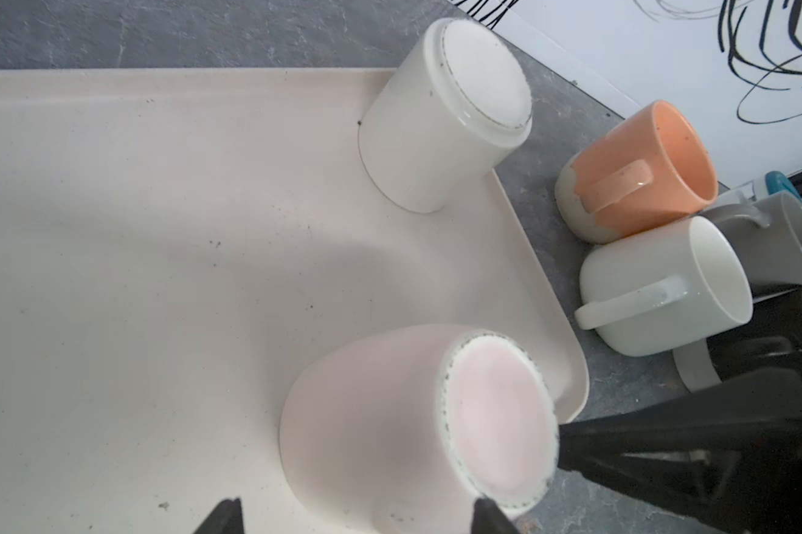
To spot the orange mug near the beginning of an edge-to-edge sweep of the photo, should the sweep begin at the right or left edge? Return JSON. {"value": "right"}
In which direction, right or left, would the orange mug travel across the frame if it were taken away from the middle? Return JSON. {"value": "right"}
